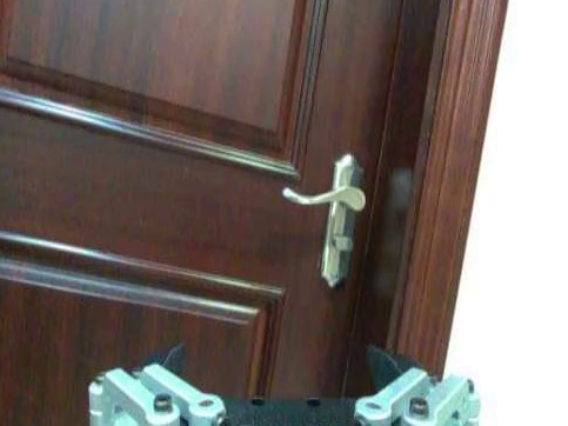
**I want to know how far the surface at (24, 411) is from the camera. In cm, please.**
Depth: 50.8 centimeters.

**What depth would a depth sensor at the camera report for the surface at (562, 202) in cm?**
Close to 56.4 centimeters.

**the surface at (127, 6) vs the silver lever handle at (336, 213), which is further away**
The farther one is the silver lever handle at (336, 213).

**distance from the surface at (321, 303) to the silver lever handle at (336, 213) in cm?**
They're about 10.7 centimeters apart.

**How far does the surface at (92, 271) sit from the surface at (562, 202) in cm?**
That's roughly 66.2 centimeters.

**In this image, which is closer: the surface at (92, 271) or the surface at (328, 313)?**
The surface at (92, 271).

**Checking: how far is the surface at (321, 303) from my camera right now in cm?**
Roughly 60.5 centimeters from the viewpoint.

